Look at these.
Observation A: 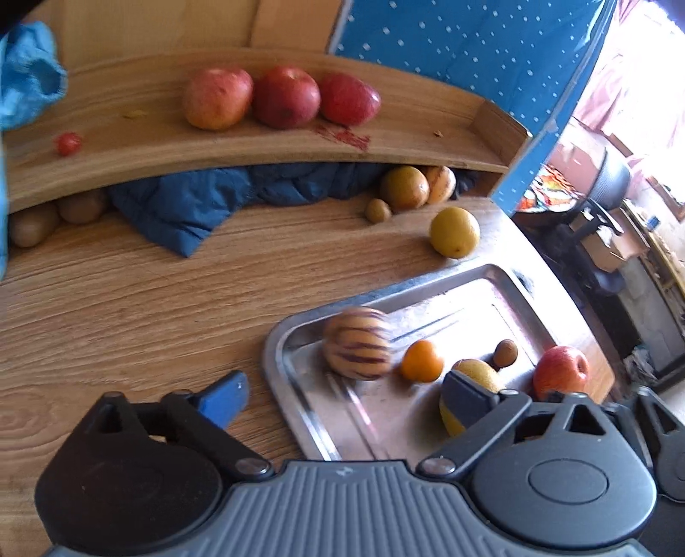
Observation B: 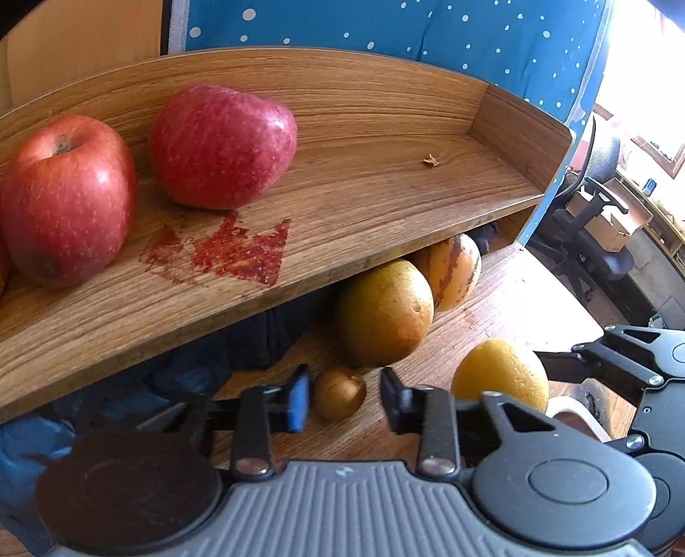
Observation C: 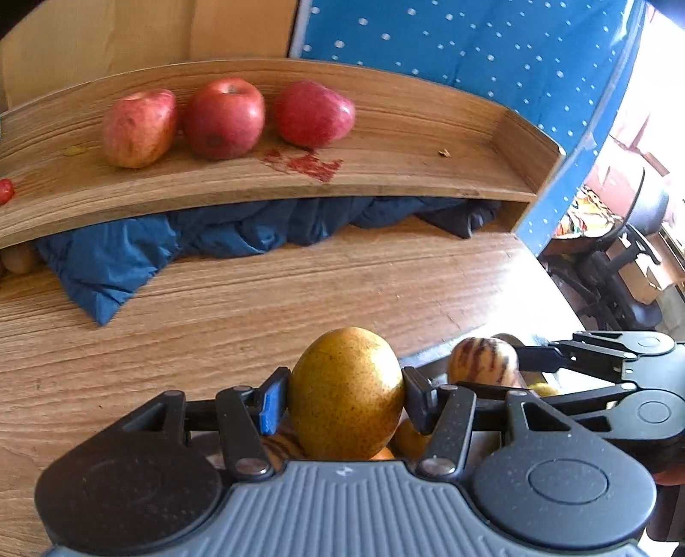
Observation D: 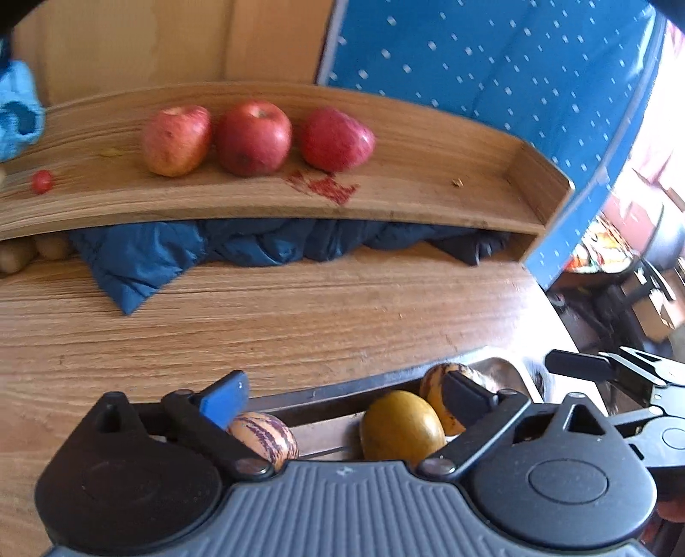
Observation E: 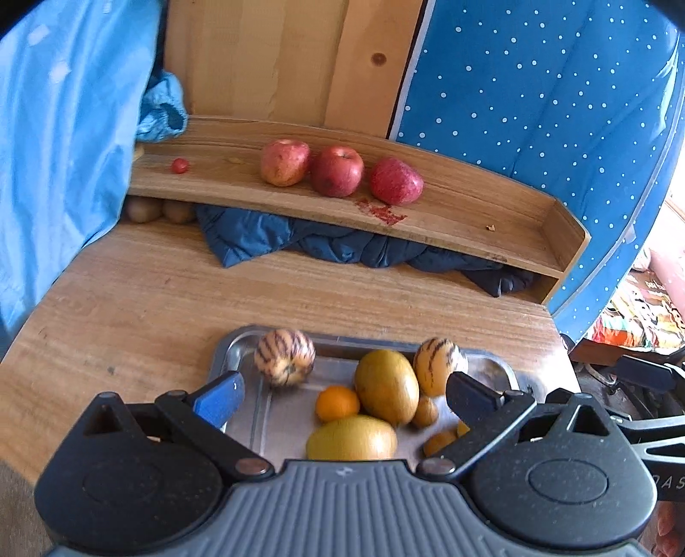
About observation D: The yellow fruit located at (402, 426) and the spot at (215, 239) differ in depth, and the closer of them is the yellow fruit located at (402, 426).
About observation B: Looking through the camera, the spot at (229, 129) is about 103 millimetres away.
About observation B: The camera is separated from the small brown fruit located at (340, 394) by 146 millimetres.
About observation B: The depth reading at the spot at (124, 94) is 102 millimetres.
